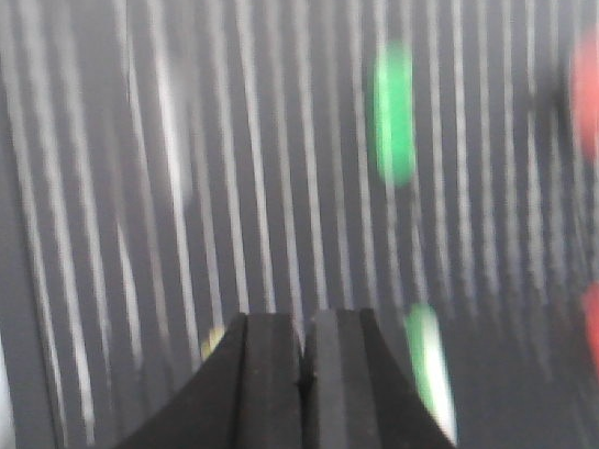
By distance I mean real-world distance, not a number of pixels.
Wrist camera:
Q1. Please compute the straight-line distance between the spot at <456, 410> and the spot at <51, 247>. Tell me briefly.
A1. Best guess: 0.271m.

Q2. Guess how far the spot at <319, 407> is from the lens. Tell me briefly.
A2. Around 0.082m.

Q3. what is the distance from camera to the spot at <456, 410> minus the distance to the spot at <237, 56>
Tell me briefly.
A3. It's 0.052m farther away.

